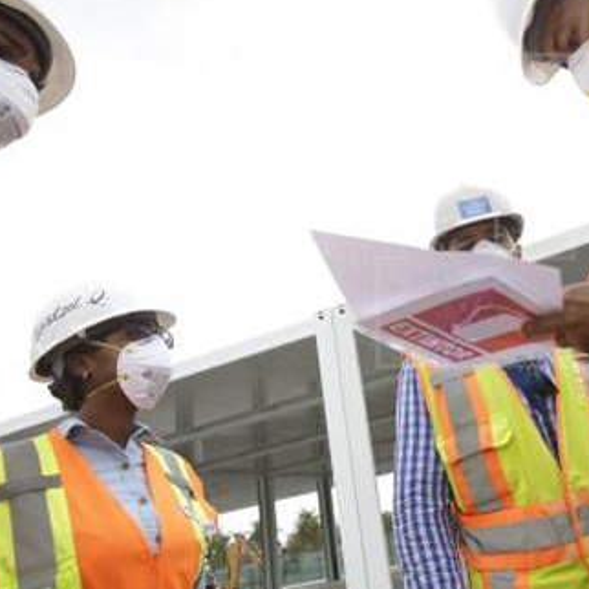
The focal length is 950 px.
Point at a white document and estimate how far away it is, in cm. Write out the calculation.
Position in the image: (441, 297)
Endpoints: (331, 273), (556, 310)
Apparent size = sqrt((556 - 331)^2 + (310 - 273)^2) = 228 px
Physical size: about 21.5 cm
Depth = focal length * physical size / apparent size = 950 * 21.5 / 228 = 89.6 cm
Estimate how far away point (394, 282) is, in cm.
89.6
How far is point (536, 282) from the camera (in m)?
0.887
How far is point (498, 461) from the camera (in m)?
1.491
